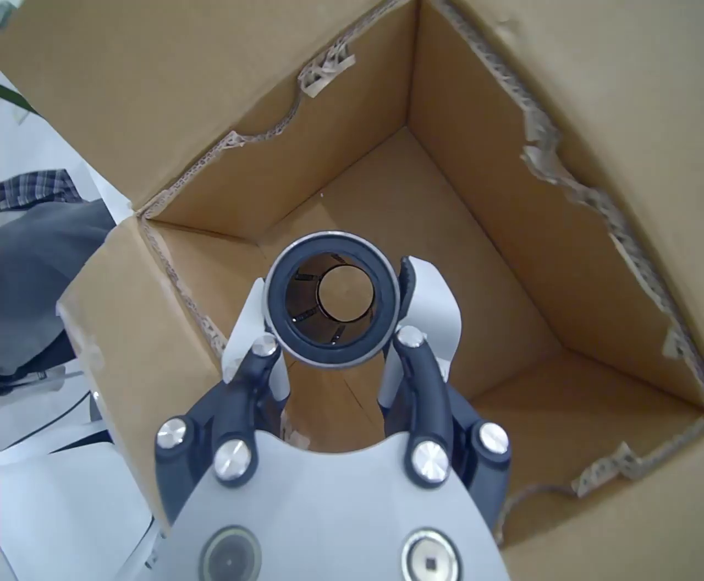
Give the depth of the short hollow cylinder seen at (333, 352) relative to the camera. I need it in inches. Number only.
3.7
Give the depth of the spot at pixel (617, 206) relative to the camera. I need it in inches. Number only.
4.6
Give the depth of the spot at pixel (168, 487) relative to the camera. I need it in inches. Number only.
2.4
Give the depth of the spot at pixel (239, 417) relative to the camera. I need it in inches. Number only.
2.7
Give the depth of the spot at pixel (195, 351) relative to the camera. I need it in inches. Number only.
6.4
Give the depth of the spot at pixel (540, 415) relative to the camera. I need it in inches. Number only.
7.8
